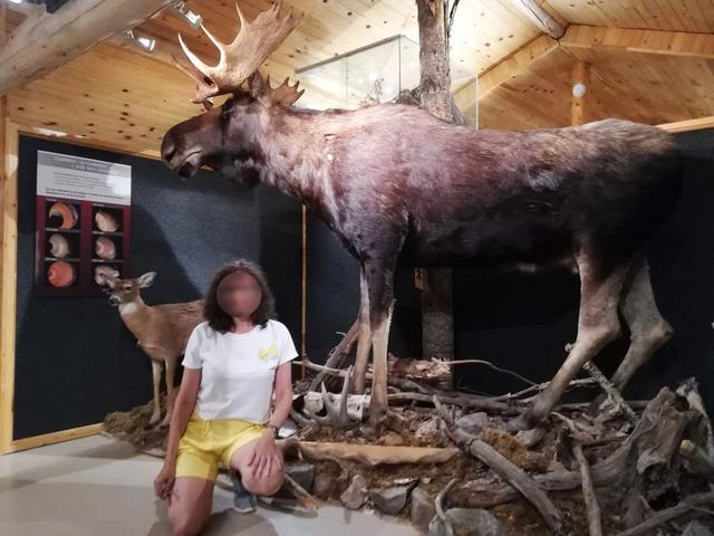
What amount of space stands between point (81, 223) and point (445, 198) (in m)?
2.19

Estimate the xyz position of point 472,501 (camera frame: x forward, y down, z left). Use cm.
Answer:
(195, 88, -44)

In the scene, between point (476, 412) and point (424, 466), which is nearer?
point (424, 466)

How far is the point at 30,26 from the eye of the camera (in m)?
2.39

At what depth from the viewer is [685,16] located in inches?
156

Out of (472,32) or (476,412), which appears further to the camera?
(472,32)

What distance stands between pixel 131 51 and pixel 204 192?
38.9 inches

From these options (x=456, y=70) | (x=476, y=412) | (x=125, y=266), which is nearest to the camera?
(x=476, y=412)

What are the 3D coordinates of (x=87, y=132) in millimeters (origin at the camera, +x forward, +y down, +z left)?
(3193, -839, 1667)

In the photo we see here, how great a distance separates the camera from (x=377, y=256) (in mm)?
2371

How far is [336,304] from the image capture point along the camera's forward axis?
3.99 meters

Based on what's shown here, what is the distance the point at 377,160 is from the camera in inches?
93.4

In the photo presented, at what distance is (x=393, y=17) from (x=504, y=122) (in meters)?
2.46

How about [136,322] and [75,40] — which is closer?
[75,40]

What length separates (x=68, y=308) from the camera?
3.08m

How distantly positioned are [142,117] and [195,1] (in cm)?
81

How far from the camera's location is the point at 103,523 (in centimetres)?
202

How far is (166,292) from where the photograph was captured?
352cm

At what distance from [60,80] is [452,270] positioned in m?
2.60

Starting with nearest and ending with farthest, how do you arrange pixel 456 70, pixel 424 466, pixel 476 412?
1. pixel 424 466
2. pixel 476 412
3. pixel 456 70

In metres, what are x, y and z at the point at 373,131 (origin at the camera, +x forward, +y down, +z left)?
(2.44, -0.65, -0.08)

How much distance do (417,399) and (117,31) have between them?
2287 millimetres

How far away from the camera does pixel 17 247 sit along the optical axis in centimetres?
287
